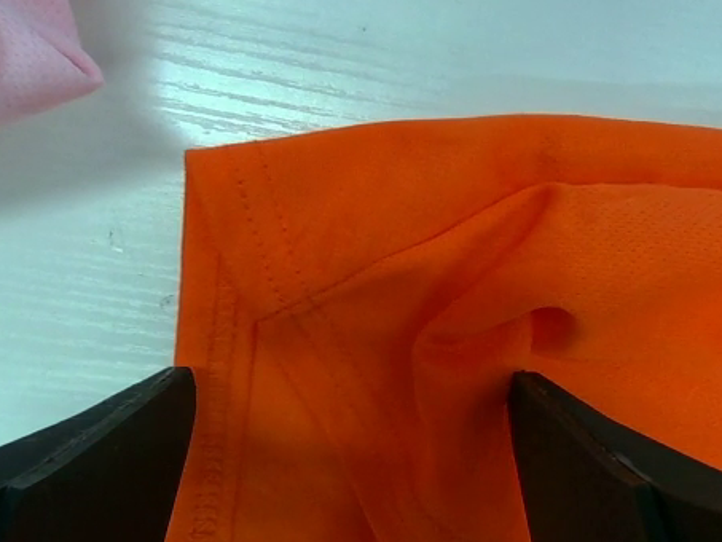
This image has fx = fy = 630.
the depth at the spot at column 302, row 373? A rough figure will do.
About 0.15 meters
Tell me the distance from the viewpoint to the spot at column 144, row 338. A rough figure will do.
About 0.16 meters
Give the depth of the spot at column 445, row 235 relative to the camera. A rough figure will do.
About 0.15 meters
What is the depth value of the spot at column 257, row 475? A rough figure will do.
About 0.15 meters
